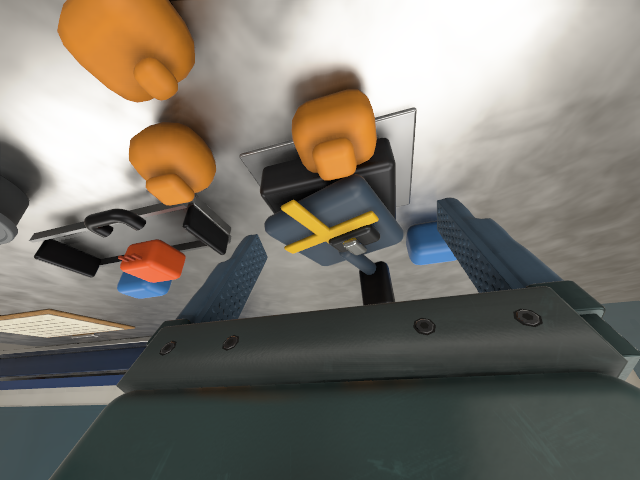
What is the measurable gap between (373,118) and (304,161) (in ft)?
0.216

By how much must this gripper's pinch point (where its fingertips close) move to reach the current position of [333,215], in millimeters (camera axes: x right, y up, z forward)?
(-2, 18, 72)

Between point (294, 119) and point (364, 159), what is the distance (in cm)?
6.8

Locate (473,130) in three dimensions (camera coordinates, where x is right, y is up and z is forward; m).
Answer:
(0.154, 0.110, 0.240)

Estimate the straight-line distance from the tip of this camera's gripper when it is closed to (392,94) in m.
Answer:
0.141

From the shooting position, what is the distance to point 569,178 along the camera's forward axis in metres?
0.302

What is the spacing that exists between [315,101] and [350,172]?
64 mm

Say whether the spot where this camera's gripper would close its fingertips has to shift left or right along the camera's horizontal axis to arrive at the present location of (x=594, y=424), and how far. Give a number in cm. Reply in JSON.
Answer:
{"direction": "right", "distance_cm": 2.5}

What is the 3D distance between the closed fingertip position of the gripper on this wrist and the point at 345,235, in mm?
88

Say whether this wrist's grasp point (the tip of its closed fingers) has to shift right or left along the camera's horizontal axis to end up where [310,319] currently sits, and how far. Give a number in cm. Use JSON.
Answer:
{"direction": "left", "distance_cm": 1.7}

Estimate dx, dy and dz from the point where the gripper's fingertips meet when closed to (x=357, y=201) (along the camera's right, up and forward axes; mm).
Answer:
(18, 28, 56)

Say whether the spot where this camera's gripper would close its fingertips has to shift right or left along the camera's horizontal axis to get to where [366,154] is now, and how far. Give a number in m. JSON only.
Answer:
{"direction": "right", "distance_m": 0.025}

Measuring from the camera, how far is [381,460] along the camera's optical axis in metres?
0.037

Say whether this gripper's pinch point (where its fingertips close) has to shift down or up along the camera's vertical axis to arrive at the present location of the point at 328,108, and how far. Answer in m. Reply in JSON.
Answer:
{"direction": "up", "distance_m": 0.096}

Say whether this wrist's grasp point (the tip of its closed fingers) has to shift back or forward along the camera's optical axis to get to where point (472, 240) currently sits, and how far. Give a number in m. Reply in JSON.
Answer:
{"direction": "back", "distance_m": 0.055}

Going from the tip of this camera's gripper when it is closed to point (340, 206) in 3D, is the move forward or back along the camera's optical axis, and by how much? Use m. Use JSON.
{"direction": "forward", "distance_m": 0.061}

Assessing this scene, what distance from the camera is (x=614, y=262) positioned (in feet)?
1.751

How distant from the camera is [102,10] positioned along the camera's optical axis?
12.5 cm

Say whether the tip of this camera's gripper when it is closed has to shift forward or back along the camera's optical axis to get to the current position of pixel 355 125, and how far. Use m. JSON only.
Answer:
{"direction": "forward", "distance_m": 0.028}

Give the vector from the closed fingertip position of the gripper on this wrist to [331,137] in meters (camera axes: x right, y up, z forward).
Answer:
(-0.006, 0.075, 0.034)
